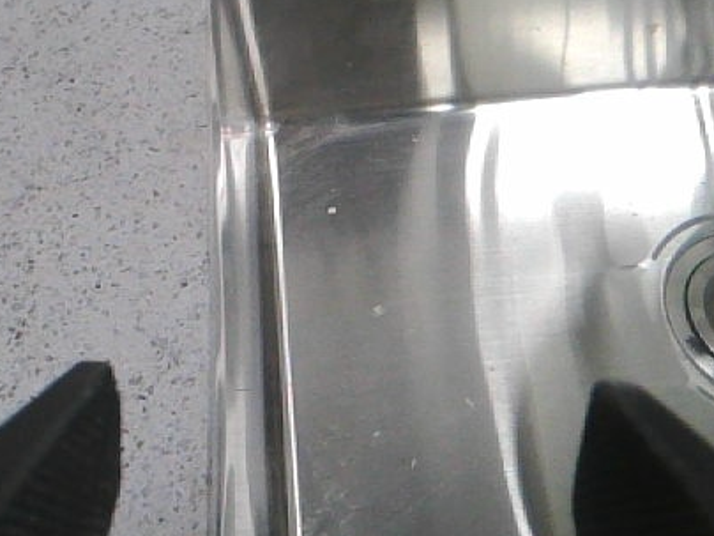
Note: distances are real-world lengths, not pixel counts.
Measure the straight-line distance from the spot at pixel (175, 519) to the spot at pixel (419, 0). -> 32.4 cm
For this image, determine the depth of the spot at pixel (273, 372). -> 47.5 cm
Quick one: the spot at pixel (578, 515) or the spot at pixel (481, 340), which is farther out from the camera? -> the spot at pixel (481, 340)
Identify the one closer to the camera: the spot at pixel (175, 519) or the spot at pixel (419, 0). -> the spot at pixel (175, 519)
